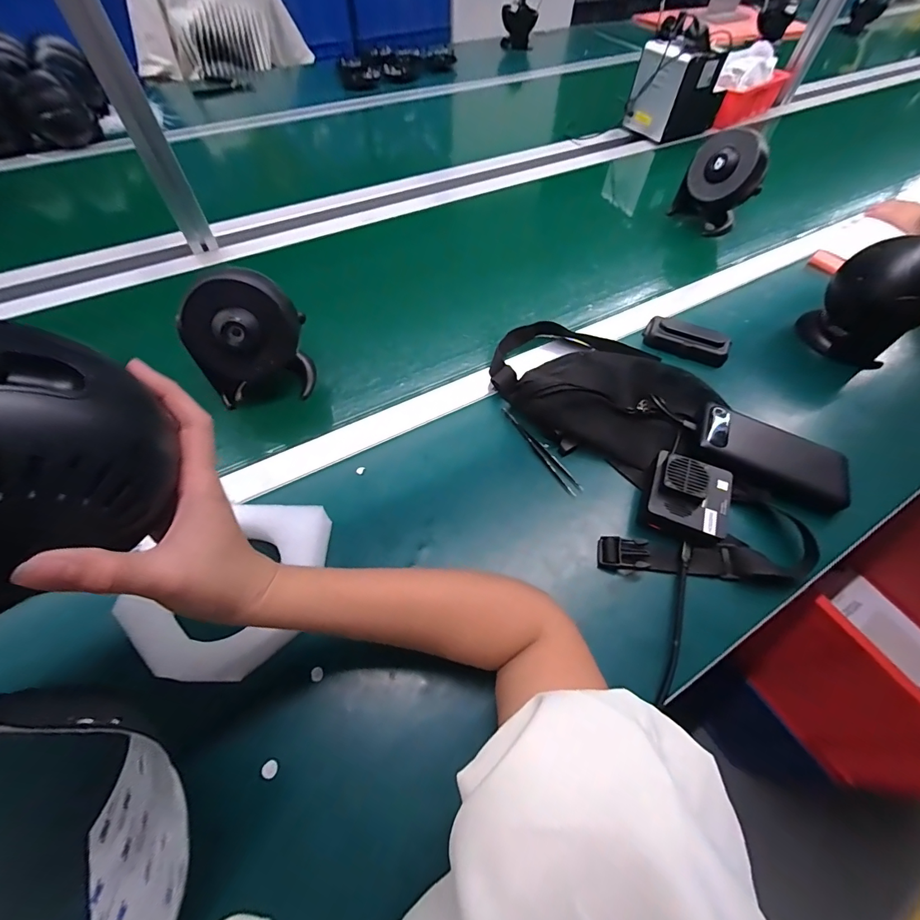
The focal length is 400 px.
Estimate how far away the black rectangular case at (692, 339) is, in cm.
54.2
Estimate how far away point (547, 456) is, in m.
0.442
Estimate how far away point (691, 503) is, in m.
0.375
